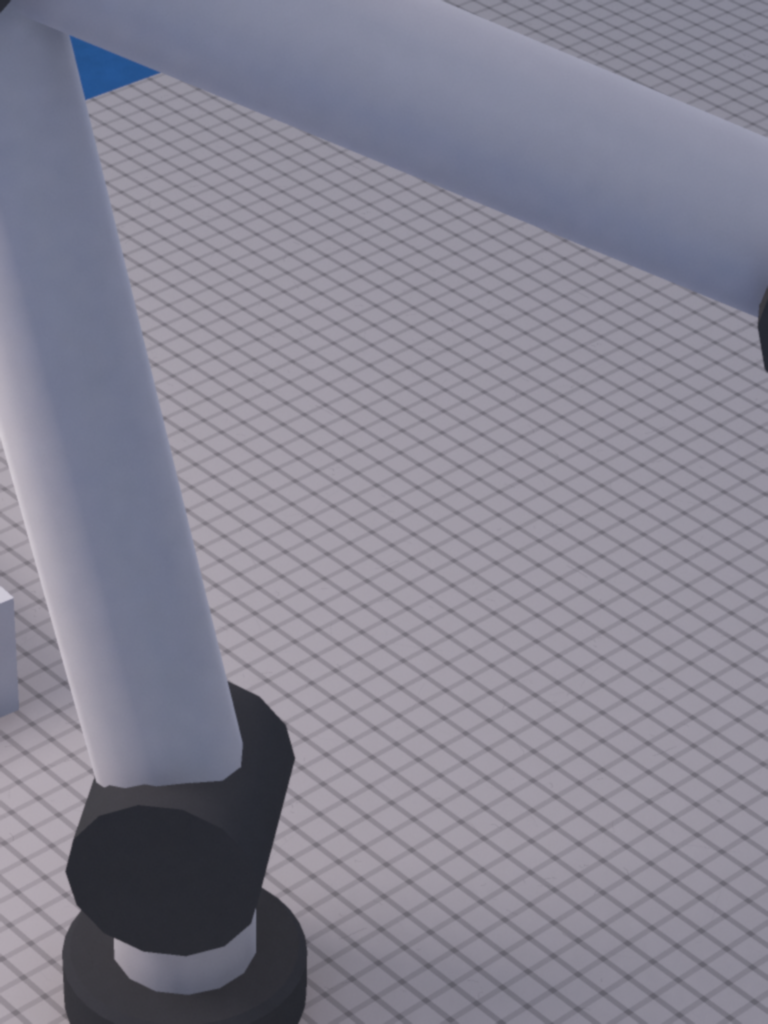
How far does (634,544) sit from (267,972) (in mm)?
457

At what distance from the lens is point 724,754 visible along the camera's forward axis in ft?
5.574

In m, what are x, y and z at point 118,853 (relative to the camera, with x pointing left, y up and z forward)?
(0.119, -0.153, 1.422)

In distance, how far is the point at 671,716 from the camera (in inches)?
67.91

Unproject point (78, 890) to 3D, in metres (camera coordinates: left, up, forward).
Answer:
(0.139, -0.172, 1.438)

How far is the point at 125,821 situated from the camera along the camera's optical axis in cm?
141.1

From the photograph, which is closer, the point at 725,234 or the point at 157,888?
the point at 725,234

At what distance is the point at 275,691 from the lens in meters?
1.734

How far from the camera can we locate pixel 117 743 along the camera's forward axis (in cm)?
140.6

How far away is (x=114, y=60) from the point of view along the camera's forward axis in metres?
4.154

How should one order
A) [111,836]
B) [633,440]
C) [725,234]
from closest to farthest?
[725,234], [111,836], [633,440]

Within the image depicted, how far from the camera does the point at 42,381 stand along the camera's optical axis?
130.1 cm

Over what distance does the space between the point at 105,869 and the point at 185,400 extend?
23.31 inches

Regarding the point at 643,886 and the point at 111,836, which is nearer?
the point at 111,836

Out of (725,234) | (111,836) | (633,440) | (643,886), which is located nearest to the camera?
(725,234)

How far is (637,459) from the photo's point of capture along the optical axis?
1.932 metres

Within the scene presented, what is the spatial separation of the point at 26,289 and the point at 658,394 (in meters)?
0.784

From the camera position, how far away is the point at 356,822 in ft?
5.397

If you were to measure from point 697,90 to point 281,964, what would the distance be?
1.026 metres

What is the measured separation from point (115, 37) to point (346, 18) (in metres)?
0.089

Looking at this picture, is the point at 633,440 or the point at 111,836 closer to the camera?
the point at 111,836

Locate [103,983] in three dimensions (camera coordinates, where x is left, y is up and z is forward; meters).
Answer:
(0.132, -0.222, 1.490)

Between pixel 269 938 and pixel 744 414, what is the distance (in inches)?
23.58
